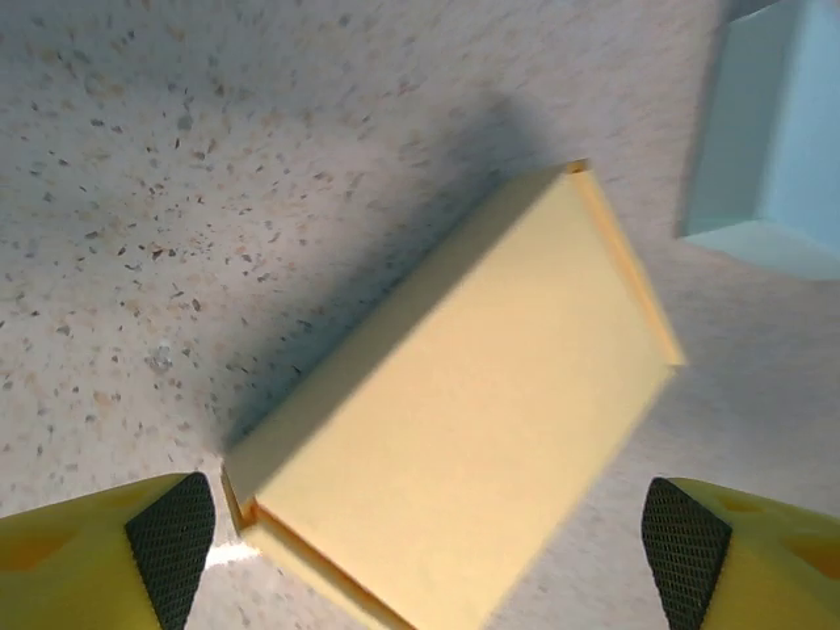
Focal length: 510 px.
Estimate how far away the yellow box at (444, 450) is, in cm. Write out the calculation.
Actual size ~ 15.2 cm
Edges: (311, 583), (635, 261)
Size in pixels = sqrt((635 - 311)**2 + (583 - 261)**2) = 457 px
Distance from the camera = focal length * actual size / size in pixels = 510 * 15.2 / 457 = 17.0 cm
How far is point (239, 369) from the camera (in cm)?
16.7
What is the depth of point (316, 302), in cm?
17.7
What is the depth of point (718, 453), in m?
0.312
